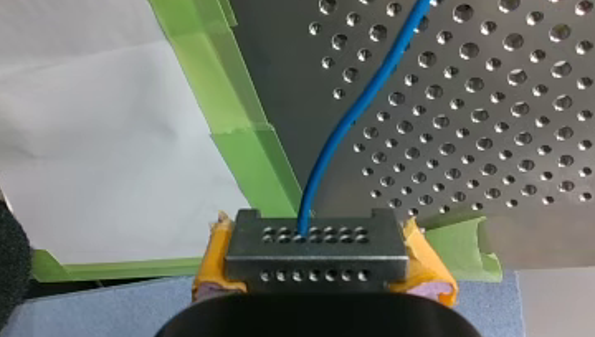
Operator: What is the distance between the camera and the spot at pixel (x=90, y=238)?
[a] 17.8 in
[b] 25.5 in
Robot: a
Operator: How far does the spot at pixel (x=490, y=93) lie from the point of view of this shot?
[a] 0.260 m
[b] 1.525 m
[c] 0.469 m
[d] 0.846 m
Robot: a
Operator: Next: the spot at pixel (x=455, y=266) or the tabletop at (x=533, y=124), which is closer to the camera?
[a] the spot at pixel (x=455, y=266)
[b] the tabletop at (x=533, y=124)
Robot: b
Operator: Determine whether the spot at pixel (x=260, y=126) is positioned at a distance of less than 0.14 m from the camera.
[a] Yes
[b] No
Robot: b
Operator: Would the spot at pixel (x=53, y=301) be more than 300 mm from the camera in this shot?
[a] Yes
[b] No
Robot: a
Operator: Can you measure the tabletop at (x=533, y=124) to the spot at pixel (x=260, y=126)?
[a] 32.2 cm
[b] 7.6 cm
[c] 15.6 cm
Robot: c
